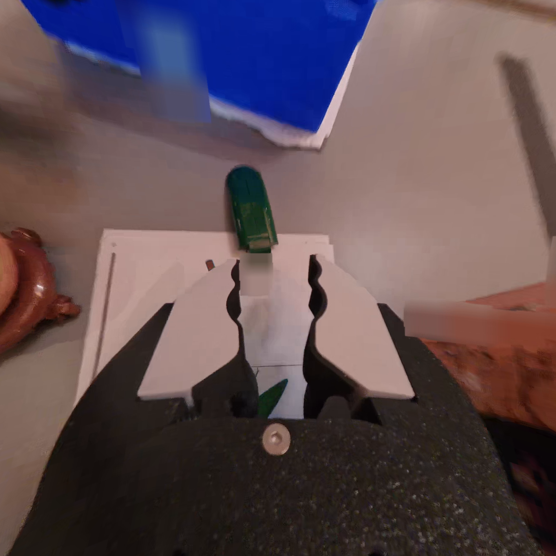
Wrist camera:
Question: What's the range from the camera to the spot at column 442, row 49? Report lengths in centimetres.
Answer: Maybe 29.4 centimetres.

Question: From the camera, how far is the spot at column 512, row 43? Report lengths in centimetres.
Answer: 31.9 centimetres.

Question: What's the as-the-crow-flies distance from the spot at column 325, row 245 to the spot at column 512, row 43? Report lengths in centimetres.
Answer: Estimated: 42.5 centimetres.

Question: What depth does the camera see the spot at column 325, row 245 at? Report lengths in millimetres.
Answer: It's roughly 198 millimetres from the lens.

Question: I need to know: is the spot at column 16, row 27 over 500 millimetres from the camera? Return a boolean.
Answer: False

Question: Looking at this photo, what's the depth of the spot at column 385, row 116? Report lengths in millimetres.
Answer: Around 249 millimetres.

